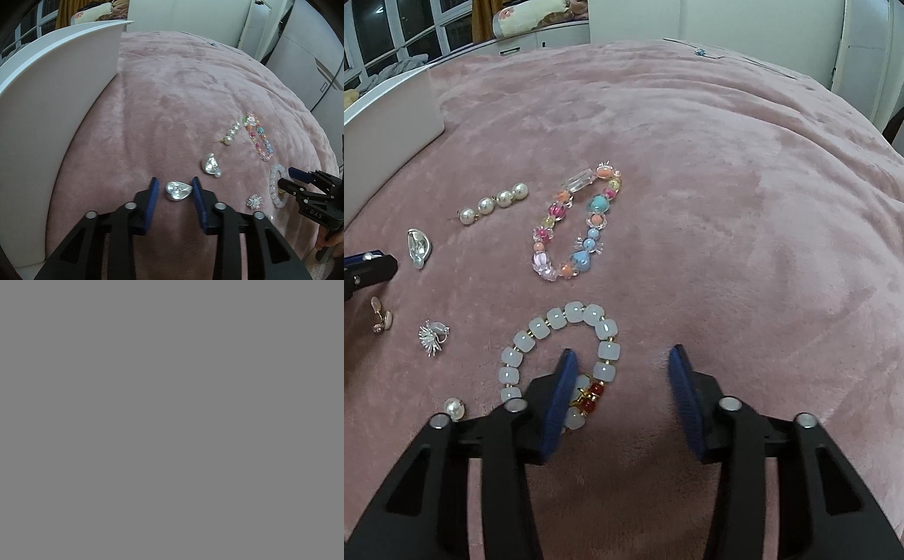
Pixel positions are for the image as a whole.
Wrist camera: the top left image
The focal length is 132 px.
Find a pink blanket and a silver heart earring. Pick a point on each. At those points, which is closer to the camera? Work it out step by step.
Pink blanket: at (172, 96), depth ≈ 17.9 cm
Silver heart earring: at (178, 190), depth ≈ 11.0 cm
Compare the depths: 11.0 < 17.9
Answer: silver heart earring
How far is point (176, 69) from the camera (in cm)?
23.3
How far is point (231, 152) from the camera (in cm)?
15.4
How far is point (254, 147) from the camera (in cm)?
17.0
